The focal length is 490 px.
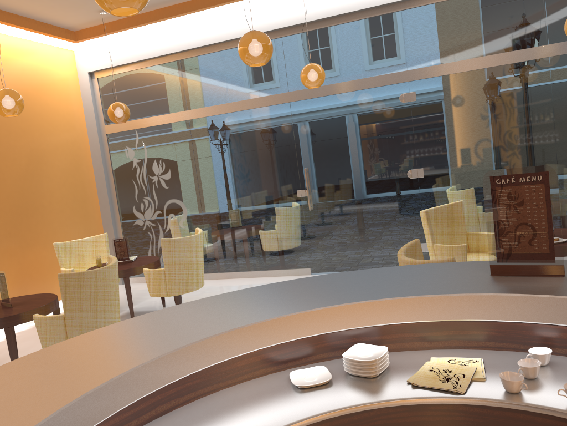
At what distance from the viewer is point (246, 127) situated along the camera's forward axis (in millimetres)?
7212

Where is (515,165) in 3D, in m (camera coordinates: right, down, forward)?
(2.89, -0.60, 6.11)

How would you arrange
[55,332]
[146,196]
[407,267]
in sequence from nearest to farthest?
1. [407,267]
2. [55,332]
3. [146,196]

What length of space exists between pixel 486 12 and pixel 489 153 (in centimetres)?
172

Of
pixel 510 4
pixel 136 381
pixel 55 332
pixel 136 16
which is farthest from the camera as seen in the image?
pixel 136 16

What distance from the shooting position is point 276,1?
6.73 metres

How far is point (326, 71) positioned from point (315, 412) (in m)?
5.74

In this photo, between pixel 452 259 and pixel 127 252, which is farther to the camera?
pixel 127 252

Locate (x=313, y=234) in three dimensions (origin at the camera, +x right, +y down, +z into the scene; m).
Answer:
(0.43, 0.31, 7.09)

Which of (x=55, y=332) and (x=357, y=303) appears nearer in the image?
(x=357, y=303)

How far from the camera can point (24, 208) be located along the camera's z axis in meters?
6.73

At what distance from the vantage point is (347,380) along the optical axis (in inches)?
71.7

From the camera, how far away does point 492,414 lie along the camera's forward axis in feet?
5.15

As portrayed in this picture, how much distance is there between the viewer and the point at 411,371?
1824 millimetres

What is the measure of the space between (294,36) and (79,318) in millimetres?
4697

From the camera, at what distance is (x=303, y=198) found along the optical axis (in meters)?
7.07

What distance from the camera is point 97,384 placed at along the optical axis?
1.36 metres

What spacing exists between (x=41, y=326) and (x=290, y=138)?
4.16 metres

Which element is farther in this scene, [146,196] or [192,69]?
[146,196]

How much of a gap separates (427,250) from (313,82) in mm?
2706

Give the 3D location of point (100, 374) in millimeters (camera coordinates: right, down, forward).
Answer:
(-536, 472, 1440)

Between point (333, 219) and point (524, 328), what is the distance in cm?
513

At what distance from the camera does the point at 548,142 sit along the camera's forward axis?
5.96 meters
